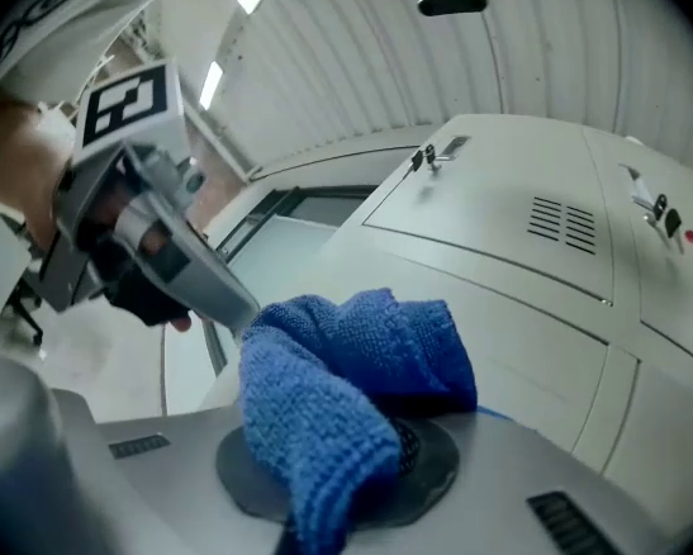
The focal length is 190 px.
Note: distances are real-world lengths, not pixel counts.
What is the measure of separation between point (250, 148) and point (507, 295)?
390.5 cm

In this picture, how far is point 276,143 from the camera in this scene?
2.378 m

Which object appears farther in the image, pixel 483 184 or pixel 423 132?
pixel 423 132

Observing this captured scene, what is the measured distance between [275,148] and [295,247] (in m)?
1.898

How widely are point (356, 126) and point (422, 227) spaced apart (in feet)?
6.544

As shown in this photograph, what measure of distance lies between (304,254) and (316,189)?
3.841 feet

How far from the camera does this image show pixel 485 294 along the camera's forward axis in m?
0.121

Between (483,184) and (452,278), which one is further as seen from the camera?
(483,184)

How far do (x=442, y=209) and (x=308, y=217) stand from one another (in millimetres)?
2117

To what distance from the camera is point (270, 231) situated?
89.09 inches

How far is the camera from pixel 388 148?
4.502ft

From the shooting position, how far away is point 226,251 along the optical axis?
8.364 feet

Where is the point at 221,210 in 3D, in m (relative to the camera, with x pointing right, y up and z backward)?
(-2.254, 1.225, -3.011)

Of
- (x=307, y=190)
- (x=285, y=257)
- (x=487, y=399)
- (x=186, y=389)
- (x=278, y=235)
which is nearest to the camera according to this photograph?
(x=487, y=399)

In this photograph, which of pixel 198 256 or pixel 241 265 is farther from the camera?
pixel 241 265

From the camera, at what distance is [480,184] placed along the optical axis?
18.6 cm

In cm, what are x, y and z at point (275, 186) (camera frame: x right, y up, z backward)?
(-117.3, 152.1, -293.5)

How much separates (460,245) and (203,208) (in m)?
3.905

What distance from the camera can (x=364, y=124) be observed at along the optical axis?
5.055 feet

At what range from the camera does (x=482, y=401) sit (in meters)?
0.085

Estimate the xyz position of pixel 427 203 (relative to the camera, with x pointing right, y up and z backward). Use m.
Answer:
(0.093, 0.086, -0.205)

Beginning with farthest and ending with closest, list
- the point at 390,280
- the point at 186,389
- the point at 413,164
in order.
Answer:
1. the point at 186,389
2. the point at 413,164
3. the point at 390,280

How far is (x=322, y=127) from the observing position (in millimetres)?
1816
